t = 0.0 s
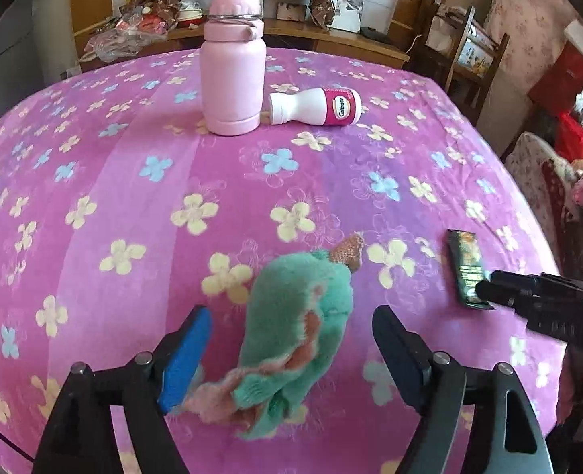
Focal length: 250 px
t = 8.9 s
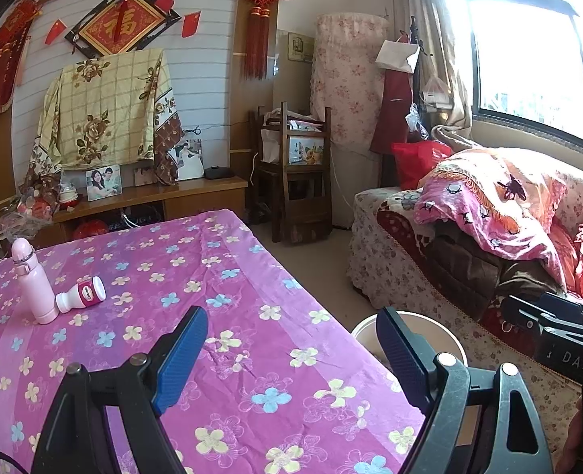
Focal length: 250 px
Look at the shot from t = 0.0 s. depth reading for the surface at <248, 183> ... 22.1 centimeters.
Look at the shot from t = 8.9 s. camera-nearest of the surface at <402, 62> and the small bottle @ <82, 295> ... The small bottle @ <82, 295>.
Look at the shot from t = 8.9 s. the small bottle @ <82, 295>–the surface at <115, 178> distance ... 130.9 centimeters.
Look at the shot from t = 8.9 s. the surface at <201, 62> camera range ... 135.5 centimeters.
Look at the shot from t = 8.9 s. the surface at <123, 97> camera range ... 109.5 centimeters.
